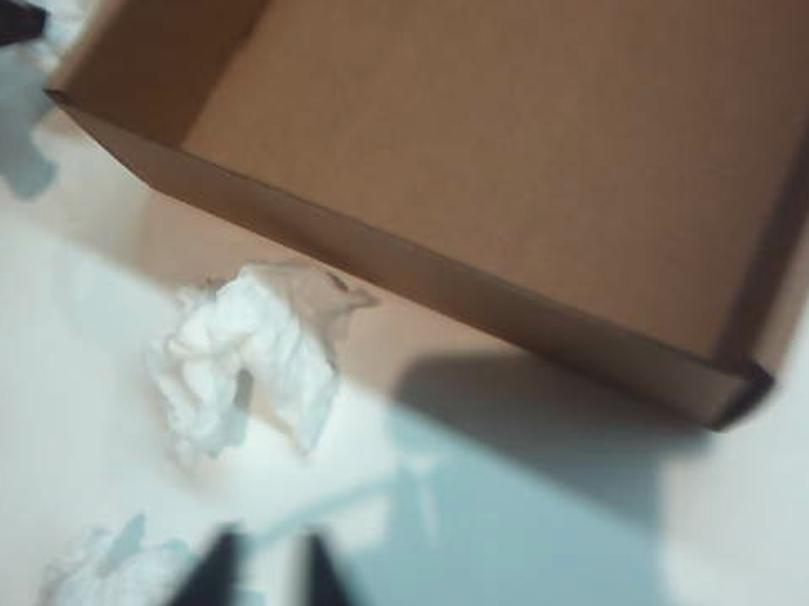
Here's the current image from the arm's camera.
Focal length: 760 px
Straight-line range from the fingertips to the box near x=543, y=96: nineteen centimetres.
